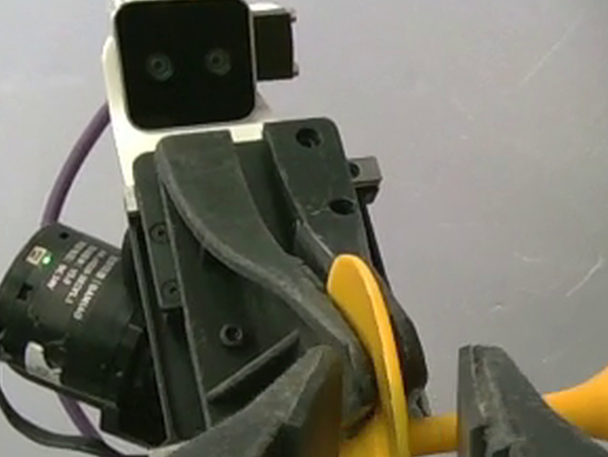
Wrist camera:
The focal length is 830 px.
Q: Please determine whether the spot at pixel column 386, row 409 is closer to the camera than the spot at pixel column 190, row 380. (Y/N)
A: Y
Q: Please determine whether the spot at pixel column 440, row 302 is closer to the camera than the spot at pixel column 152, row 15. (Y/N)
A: N
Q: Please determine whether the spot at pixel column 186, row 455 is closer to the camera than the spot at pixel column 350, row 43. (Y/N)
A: Y
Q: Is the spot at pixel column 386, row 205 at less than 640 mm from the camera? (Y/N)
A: N
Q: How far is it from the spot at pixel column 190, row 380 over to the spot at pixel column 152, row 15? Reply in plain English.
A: 111 mm or so.
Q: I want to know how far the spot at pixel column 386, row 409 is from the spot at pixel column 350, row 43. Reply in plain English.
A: Just about 662 mm.
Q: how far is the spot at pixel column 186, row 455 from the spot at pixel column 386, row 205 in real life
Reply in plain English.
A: About 723 mm apart.
